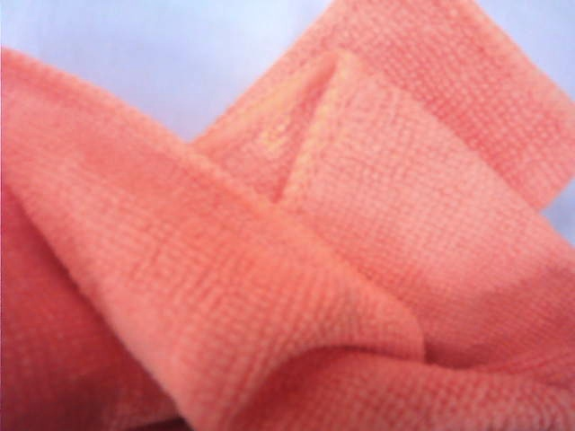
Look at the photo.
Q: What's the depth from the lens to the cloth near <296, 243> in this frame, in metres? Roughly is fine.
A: ~0.09 m
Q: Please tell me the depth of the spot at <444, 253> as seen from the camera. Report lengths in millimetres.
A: ~99 mm
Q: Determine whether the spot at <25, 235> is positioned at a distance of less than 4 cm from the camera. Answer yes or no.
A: no
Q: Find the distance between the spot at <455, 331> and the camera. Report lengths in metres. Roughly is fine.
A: ~0.10 m
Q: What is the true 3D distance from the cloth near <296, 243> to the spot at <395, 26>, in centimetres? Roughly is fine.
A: ~6 cm
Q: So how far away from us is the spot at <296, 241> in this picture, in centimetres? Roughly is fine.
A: ~9 cm
